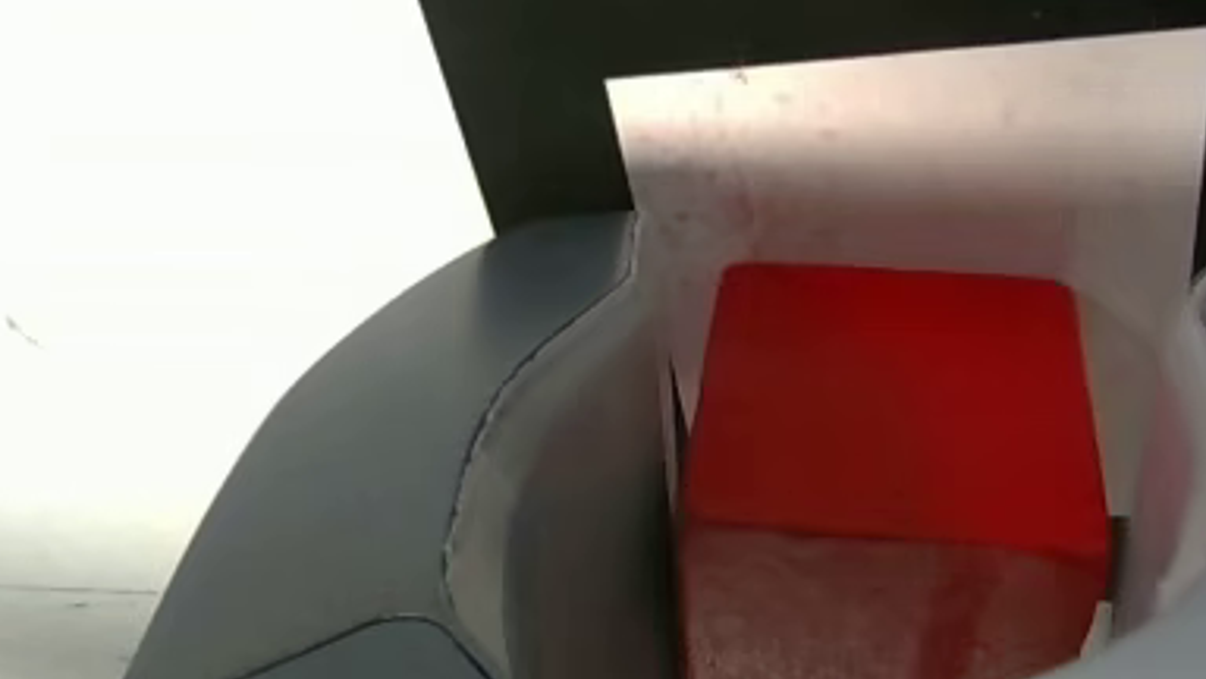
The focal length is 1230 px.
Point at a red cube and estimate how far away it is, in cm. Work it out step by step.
Pixel: (893, 495)
Edge pixels: (686, 485), (1100, 485)
Span in pixels = 1100 − 686 = 414 px
Physical span ≈ 4.0 cm
Distance from the camera = focal length × physical span ÷ span in pixels = 1230 × 4.0 ÷ 414 = 11.9 cm
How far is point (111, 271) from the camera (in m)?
0.17
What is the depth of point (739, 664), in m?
0.13
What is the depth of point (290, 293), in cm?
16.1
